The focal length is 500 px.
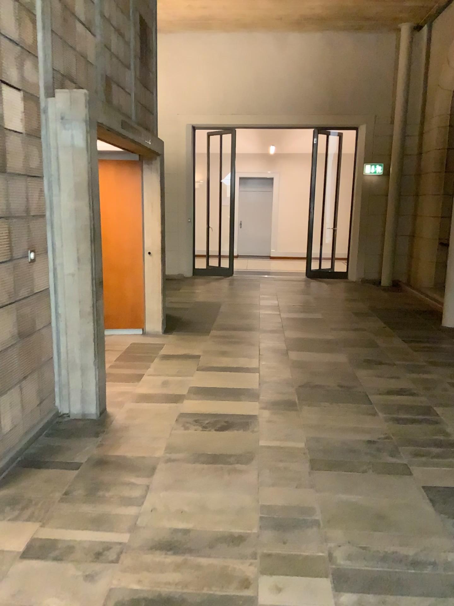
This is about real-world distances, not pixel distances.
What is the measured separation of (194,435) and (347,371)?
1.90m

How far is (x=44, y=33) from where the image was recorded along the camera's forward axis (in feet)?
10.8

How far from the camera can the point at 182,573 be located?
2121mm

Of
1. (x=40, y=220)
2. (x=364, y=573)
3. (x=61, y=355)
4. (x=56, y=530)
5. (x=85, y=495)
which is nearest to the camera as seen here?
(x=364, y=573)

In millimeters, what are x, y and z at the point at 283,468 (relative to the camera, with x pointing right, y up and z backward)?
(340, -1015, -2967)

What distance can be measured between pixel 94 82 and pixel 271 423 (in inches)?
123

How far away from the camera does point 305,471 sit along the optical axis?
116 inches

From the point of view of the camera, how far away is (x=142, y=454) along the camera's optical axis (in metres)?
3.12

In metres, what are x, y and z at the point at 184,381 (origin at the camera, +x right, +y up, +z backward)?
(-0.36, -0.74, -4.38)

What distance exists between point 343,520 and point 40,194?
2.67m

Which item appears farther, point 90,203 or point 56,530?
point 90,203

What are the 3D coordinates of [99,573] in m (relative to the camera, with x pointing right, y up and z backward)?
(-0.53, -1.16, -2.11)

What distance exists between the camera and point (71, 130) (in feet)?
10.9

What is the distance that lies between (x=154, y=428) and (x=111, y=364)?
1.45 m

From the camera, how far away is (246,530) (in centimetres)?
240

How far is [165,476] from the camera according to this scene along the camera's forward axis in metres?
2.87

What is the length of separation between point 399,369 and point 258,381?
1426 millimetres

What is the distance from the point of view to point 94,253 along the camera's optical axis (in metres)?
3.48

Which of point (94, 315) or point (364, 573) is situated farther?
point (94, 315)

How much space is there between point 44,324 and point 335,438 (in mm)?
2131

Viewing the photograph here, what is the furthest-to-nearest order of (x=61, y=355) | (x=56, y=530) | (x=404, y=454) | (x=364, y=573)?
(x=61, y=355) > (x=404, y=454) > (x=56, y=530) > (x=364, y=573)

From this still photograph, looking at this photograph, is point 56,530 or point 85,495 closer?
point 56,530

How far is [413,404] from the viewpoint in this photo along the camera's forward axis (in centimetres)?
394
